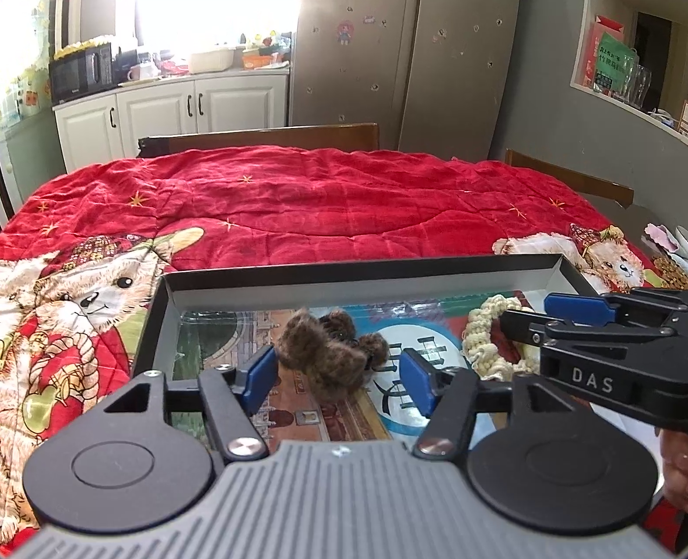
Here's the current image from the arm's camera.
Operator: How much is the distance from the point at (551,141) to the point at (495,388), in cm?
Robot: 133.2 centimeters
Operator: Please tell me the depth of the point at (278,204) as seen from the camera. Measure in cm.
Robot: 32.7 centimeters
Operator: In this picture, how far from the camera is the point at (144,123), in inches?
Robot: 50.2 inches
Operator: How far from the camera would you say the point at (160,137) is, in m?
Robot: 0.488 meters
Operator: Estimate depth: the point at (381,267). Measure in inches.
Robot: 8.4 inches
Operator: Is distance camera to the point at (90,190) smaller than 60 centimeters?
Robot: Yes
